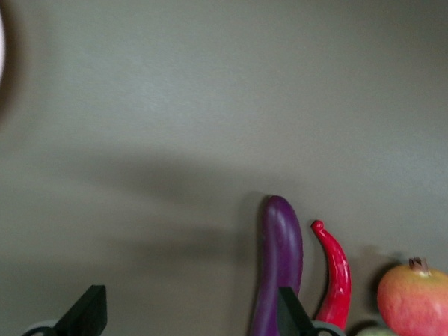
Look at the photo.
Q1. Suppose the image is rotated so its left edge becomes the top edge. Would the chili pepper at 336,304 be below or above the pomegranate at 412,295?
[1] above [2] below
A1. [1] above

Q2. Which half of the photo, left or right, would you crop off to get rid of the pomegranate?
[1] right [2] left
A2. [1] right

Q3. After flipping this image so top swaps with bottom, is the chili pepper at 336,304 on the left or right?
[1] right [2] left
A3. [1] right

